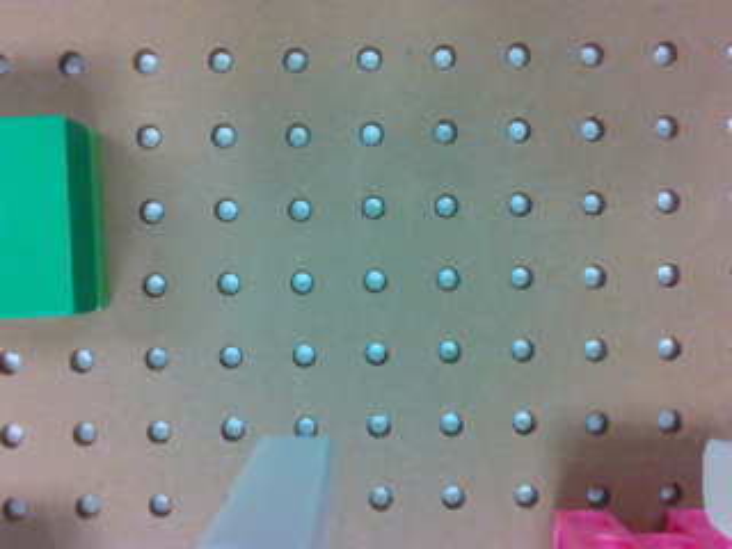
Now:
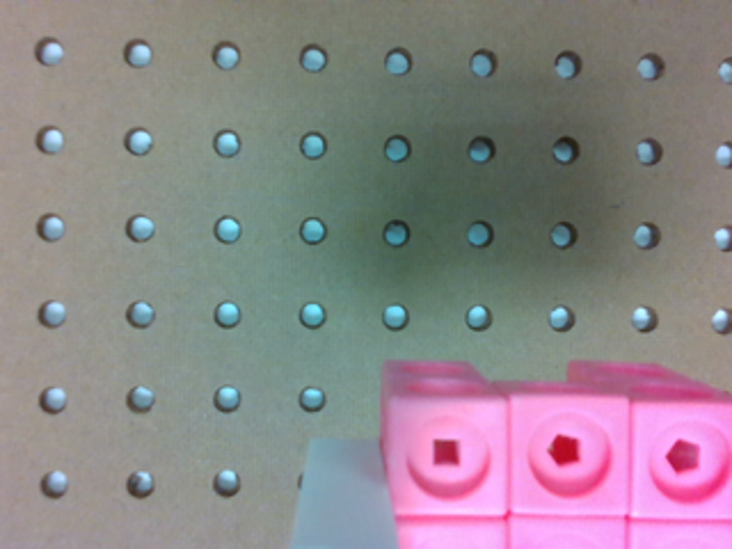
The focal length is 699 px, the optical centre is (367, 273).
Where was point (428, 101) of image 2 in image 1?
[621, 309]
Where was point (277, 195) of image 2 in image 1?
[493, 394]
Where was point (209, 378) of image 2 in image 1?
out of view
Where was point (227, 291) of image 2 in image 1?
[452, 477]
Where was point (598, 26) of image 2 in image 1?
out of view
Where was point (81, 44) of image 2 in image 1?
[327, 276]
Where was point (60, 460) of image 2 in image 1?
out of view
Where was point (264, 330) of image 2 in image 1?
[484, 509]
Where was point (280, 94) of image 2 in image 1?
[493, 309]
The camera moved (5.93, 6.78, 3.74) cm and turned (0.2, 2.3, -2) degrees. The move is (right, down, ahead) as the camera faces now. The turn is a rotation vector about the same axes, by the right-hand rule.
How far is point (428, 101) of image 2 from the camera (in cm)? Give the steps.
In image 1: (621, 309)
Lens distortion: small
Without the rotation = (621, 309) rotated by (-0.2, -2.3, 2) degrees = (588, 319)
Disparity in y = 319 − 101 = 218 px
Pixels from centre = 319 − 273 = 46 px
Depth = (focal length × move down − pixels from centre × move ahead) / disparity = (699 × 6.78 − 46 × 3.74) / 218 = (4739.22 − 172.04) / 218 = 4567.18 / 218 = 21.0 cm
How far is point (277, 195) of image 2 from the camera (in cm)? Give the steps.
In image 1: (493, 394)
Lens distortion: small
Without the rotation = (493, 394) rotated by (-0.2, -2.3, 2) degrees = (460, 400)
Disparity in y = 400 − 195 = 205 px
Pixels from centre = 400 − 273 = 127 px
Depth = (focal length × move down − pixels from centre × move ahead) / disparity = (699 × 6.78 − 127 × 3.74) / 205 = (4739.22 − 474.98) / 205 = 4264.24 / 205 = 20.8 cm
